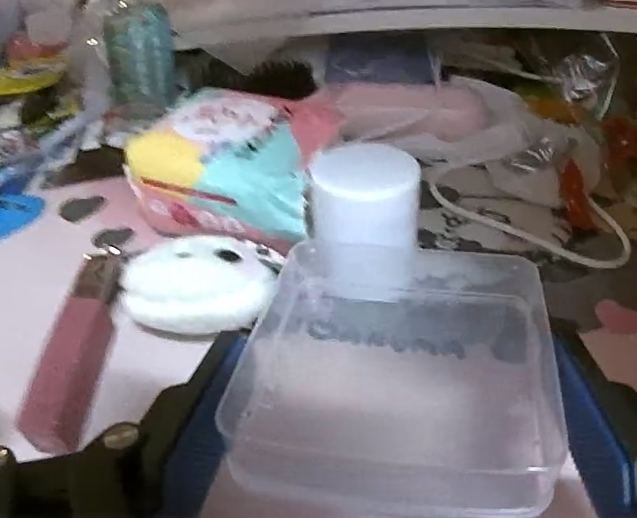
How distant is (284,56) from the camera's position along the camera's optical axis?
0.30m

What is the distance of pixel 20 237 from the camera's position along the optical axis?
0.24 metres

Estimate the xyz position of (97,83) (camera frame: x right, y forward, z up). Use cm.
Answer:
(-19.7, 37.4, 14.3)

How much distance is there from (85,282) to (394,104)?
193 millimetres

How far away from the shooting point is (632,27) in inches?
8.89

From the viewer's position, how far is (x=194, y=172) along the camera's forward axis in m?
0.19

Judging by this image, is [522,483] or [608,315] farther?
[608,315]

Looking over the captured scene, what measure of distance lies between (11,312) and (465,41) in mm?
348

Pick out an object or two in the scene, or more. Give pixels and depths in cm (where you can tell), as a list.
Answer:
- pink lipstick tube (68, 369): 14.9 cm
- clear plastic container (400, 385)
- tissue pack (224, 169): 18.3 cm
- white cap (365, 201): 15.9 cm
- white round panda puff (197, 293): 16.3 cm

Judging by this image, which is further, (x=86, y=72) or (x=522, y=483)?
(x=86, y=72)

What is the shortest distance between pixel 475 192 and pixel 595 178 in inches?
2.94

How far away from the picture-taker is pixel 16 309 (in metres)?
0.20

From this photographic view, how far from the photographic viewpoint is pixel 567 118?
0.28 meters

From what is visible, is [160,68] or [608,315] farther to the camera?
[160,68]

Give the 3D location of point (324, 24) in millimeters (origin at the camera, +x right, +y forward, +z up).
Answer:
(0, 287, 148)

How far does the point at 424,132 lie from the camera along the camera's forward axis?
270 mm

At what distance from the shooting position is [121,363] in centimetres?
17.4

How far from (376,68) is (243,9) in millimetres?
102
